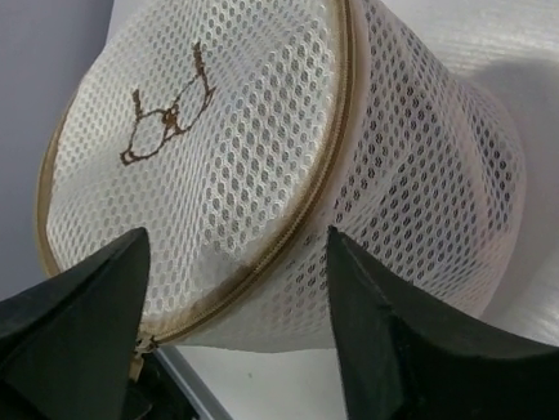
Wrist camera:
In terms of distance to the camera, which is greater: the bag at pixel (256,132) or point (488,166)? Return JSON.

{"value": "point (488,166)"}

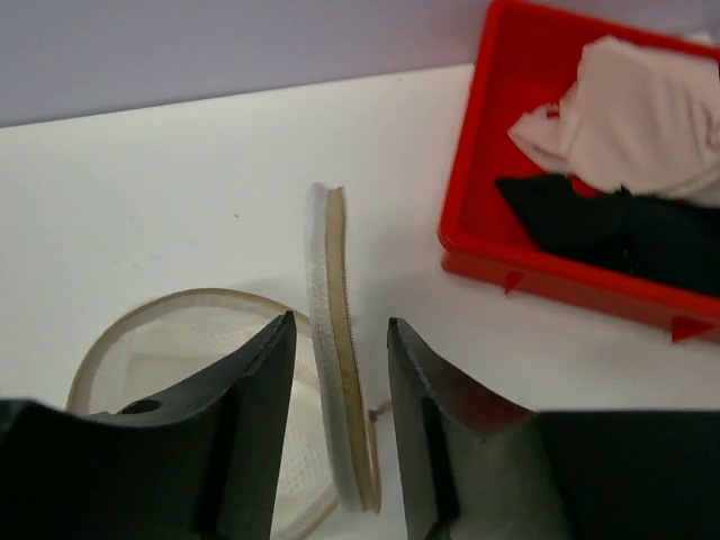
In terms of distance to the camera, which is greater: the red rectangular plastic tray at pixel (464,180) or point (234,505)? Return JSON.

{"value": "red rectangular plastic tray at pixel (464,180)"}

